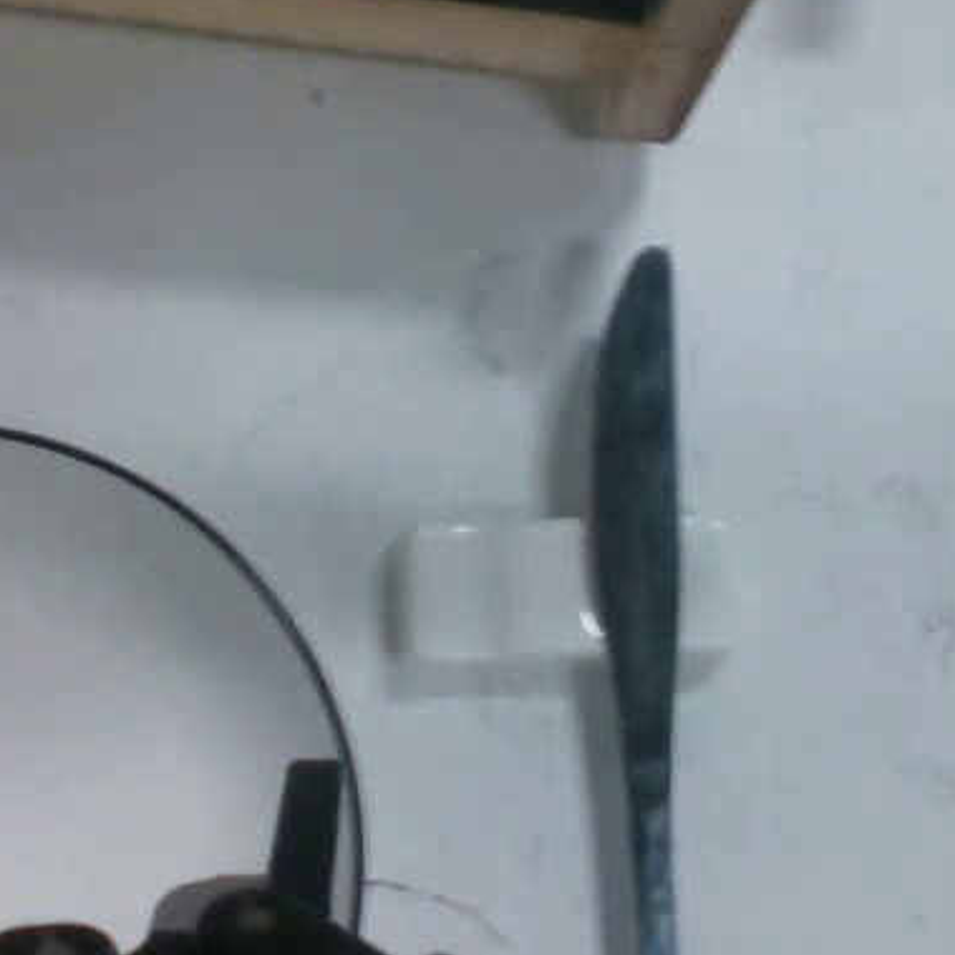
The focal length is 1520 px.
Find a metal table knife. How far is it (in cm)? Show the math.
Position in the image: (633, 411)
Opposite edges: (632, 266), (638, 926)
Size in pixels = √((638 - 632)² + (926 - 266)²) = 660 px
Real size ≈ 13.9 cm
Distance from the camera = focal length · real size / size in pixels = 1520 · 13.9 / 660 = 32.0 cm
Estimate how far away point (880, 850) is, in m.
0.329
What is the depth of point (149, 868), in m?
0.317
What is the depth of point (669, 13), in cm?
29.3
